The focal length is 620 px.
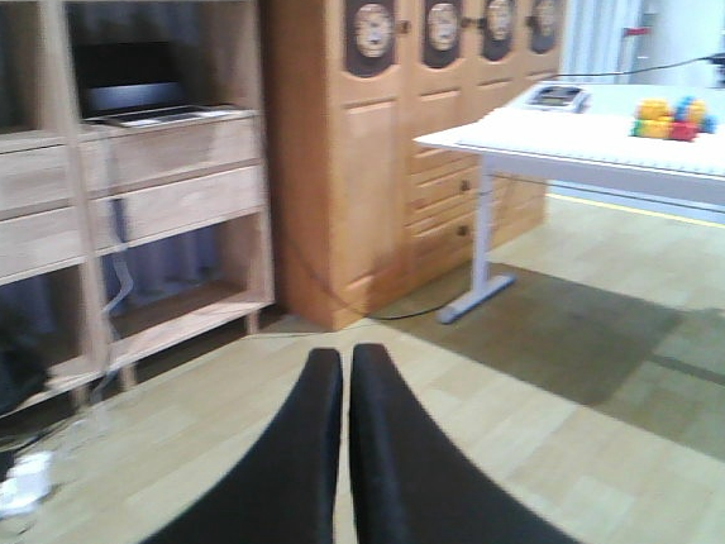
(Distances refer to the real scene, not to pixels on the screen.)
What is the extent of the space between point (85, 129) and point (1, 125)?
1.055 feet

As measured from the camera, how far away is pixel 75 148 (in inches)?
59.56

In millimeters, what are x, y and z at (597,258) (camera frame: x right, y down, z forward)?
(1005, -59, 2725)

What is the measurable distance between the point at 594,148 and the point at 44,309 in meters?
1.649

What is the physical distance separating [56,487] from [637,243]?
256.5cm

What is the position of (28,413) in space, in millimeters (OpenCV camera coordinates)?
(-906, 381, 1721)

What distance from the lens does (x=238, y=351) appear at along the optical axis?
2.019 meters

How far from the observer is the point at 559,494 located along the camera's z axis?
142.1cm

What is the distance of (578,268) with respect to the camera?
8.534ft

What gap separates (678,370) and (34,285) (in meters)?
1.934

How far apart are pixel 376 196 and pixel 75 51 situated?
98.1cm

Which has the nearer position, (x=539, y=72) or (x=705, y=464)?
(x=705, y=464)

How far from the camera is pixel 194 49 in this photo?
6.632 ft

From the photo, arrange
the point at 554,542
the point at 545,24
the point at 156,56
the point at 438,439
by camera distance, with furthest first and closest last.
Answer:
the point at 545,24
the point at 156,56
the point at 438,439
the point at 554,542

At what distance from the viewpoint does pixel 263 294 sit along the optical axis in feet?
6.851

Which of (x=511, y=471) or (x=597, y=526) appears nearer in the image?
(x=597, y=526)

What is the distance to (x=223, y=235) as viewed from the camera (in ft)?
7.089

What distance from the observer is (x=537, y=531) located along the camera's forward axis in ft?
0.209

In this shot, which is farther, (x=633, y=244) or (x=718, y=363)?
(x=633, y=244)

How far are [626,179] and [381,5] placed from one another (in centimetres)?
92.1

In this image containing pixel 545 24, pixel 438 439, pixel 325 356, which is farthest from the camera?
pixel 545 24

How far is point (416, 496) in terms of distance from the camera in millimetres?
71

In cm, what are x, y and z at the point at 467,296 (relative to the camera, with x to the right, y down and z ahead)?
(37.5, 8.8, 226.6)
